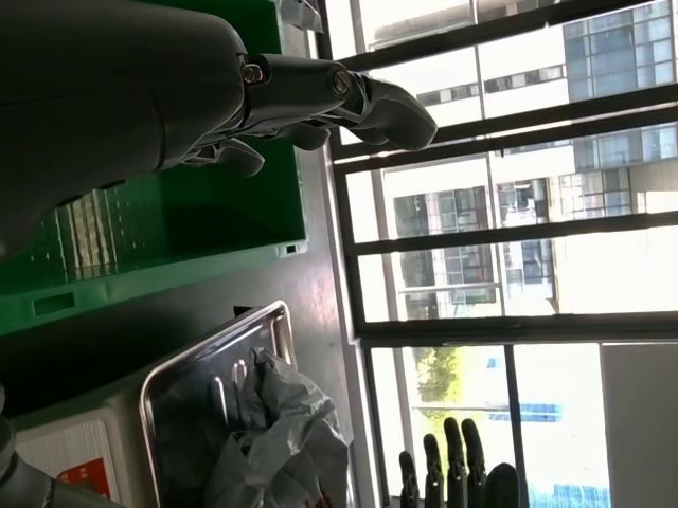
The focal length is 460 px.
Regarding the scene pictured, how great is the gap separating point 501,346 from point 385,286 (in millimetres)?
896

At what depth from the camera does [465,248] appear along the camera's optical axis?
10.533ft

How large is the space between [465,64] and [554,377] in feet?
6.966

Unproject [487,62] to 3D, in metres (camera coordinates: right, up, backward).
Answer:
(0.952, 1.231, -3.021)

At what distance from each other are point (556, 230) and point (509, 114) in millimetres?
793

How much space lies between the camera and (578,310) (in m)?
2.995

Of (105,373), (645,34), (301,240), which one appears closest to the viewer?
(105,373)

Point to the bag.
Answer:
(281, 434)

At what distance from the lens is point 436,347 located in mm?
3352

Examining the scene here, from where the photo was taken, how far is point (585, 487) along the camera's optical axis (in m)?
3.070

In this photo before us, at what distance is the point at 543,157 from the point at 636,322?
113.7 cm

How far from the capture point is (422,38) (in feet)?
10.254

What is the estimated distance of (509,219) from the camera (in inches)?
121.45

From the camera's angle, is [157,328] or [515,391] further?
[515,391]

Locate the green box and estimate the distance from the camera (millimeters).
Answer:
(175, 222), 459 millimeters

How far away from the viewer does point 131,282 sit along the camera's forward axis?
9.75 inches

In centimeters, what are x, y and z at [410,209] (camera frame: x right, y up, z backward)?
(50.2, 32.0, -331.4)

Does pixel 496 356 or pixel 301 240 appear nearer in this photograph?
pixel 301 240

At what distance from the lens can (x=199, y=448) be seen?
0.328m
